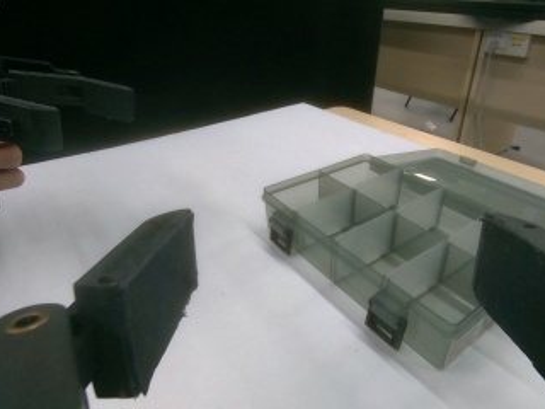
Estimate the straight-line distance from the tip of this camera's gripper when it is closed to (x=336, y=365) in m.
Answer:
0.14

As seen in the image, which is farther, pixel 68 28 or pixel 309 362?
pixel 68 28

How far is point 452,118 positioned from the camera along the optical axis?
2.72m

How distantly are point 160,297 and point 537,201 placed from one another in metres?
0.41

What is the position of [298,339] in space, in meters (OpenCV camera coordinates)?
(0.017, 0.087, 0.237)

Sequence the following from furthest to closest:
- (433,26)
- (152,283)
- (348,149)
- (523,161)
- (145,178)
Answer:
(523,161), (433,26), (348,149), (145,178), (152,283)

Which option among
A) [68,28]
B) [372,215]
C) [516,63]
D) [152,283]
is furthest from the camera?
[516,63]

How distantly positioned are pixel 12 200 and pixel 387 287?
0.41 metres

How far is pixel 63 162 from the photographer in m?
0.51

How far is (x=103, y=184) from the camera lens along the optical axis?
0.44m

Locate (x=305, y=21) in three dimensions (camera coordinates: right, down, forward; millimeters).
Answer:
(96, -522, 1047)

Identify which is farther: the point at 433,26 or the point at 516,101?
the point at 433,26

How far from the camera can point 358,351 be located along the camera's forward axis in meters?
0.23

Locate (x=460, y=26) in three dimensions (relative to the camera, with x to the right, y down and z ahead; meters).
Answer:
(0.859, -0.813, 1.617)

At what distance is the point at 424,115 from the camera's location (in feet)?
9.23

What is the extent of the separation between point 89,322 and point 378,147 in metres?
0.49

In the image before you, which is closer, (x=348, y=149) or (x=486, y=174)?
(x=486, y=174)

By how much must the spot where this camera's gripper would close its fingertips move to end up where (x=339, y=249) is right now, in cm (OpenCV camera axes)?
(2.9, 2.4, 14.0)

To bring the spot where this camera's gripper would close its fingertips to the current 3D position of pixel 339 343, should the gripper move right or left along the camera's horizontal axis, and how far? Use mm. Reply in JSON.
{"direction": "right", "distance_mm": 26}

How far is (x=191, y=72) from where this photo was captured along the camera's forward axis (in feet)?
2.89

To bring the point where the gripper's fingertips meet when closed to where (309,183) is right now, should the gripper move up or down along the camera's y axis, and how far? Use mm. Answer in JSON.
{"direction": "up", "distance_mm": 27}

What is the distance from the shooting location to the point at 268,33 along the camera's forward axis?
97.4cm

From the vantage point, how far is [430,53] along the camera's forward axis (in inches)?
71.07

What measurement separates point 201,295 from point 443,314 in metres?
0.17

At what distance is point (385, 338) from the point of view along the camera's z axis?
0.23 meters

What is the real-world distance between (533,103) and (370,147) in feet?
4.51

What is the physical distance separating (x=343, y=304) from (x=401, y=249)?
72mm
